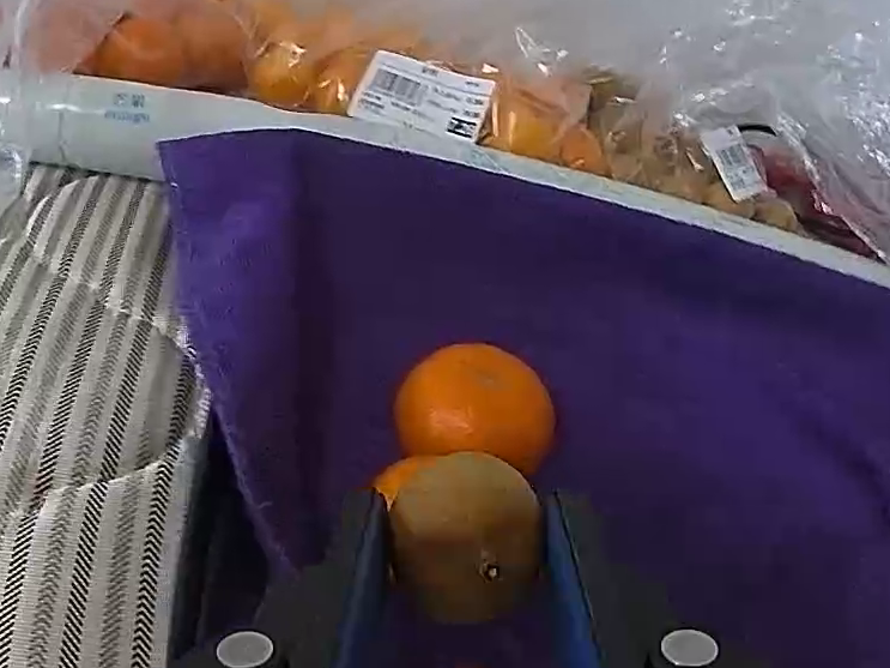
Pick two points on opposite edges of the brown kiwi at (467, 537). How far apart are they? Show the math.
Real size: about 2.8 cm
Opposite edges: (451, 453), (484, 621)
Apparent size = sqrt((484 - 451)^2 + (621 - 453)^2) = 171 px
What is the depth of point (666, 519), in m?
0.204
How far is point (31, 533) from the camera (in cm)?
14.7
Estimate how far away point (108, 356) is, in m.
0.194
